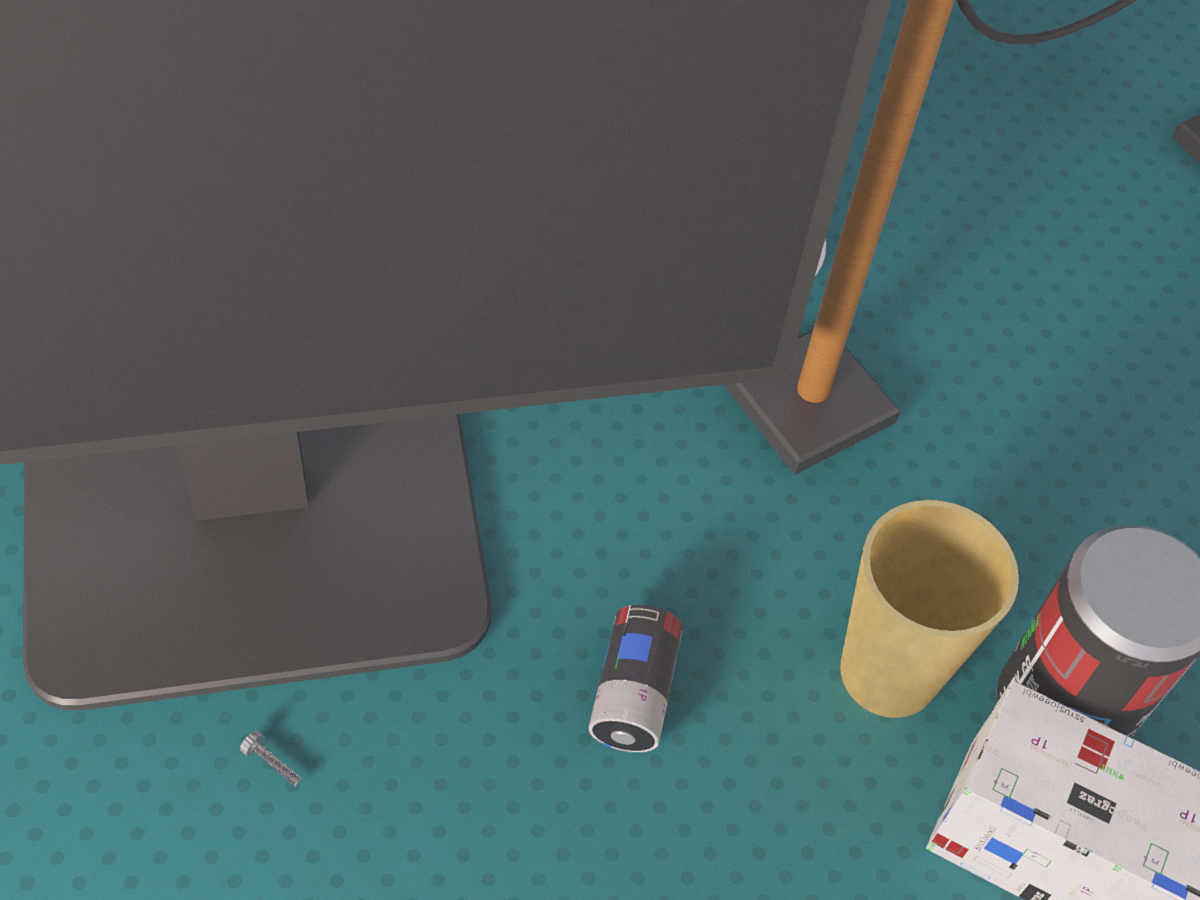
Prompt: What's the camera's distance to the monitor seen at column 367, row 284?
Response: 67.2 centimetres

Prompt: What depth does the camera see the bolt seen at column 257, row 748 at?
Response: 75.2 centimetres

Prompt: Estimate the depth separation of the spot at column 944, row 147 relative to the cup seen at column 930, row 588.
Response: 22.5 centimetres

